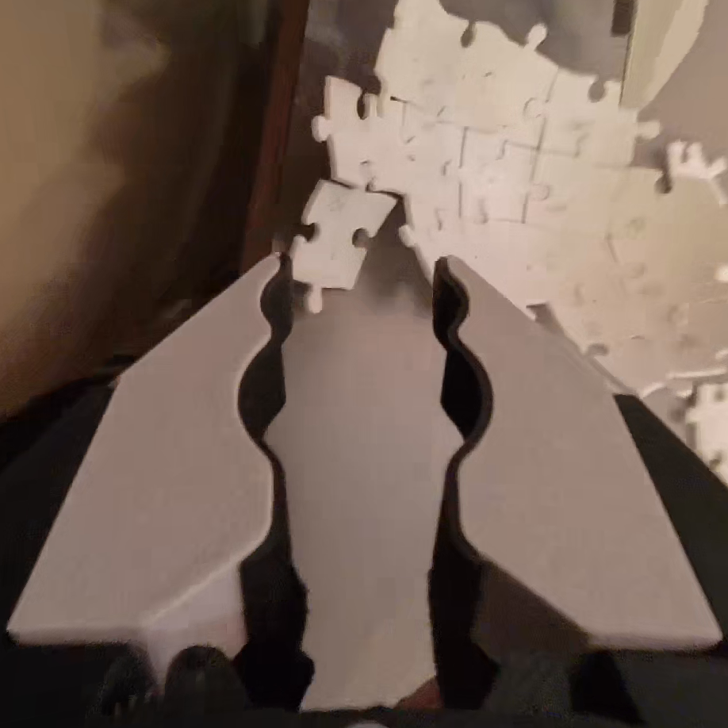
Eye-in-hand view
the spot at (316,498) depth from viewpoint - 16.9 centimeters
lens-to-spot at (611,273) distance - 20.0 centimeters
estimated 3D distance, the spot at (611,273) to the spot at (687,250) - 2.4 centimeters
